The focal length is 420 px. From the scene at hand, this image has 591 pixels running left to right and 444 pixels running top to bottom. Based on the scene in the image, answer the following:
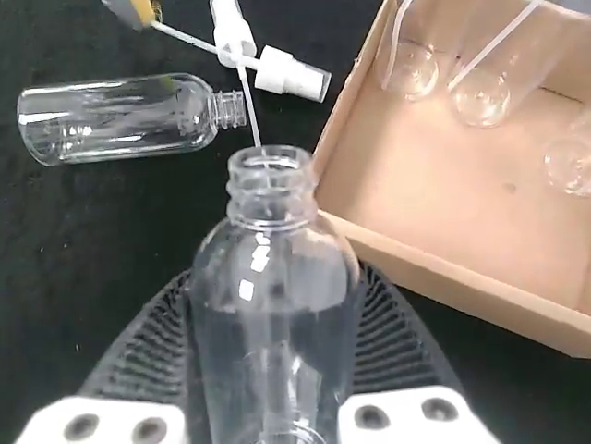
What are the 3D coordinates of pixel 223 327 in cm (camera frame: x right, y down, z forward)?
(-1.6, 2.7, 10.2)

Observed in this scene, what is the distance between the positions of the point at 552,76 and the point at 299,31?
0.148m

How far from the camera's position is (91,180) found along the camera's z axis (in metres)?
0.237

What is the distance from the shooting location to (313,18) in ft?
0.869

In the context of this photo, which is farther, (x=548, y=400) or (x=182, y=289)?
(x=548, y=400)

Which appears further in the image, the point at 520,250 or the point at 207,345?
the point at 520,250

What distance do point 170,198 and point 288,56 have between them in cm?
10.3

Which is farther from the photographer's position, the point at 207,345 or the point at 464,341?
the point at 464,341

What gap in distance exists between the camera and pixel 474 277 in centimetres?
16.1

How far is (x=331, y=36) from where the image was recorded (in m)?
0.261

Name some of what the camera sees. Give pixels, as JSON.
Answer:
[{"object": "uncapped bottle", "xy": [271, 184]}]

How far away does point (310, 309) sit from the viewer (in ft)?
0.333

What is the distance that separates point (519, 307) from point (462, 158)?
103 mm

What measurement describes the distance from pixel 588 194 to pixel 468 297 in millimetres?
112

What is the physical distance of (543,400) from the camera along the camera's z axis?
20.3 centimetres

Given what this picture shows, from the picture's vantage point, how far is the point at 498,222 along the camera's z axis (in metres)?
0.226

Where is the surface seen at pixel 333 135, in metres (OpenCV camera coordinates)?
(0.022, -0.042, 0.212)

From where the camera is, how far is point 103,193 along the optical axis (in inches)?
9.24
